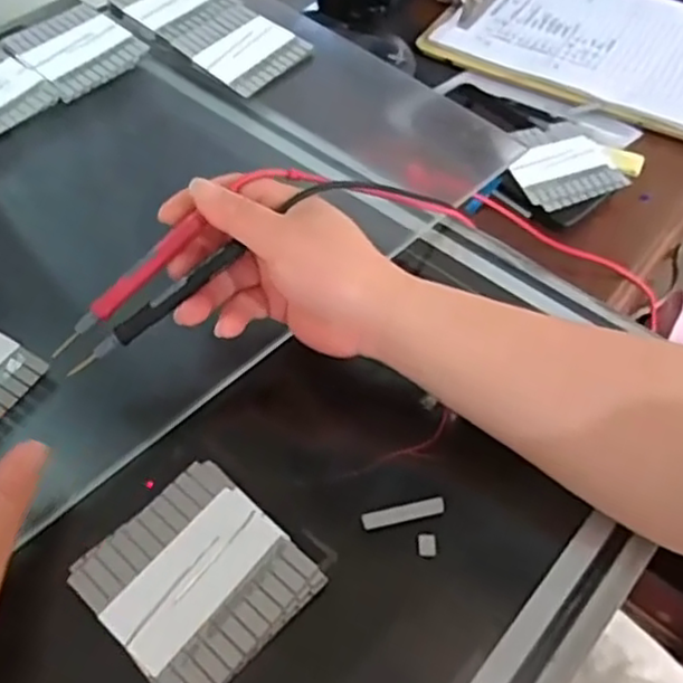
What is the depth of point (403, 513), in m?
0.35
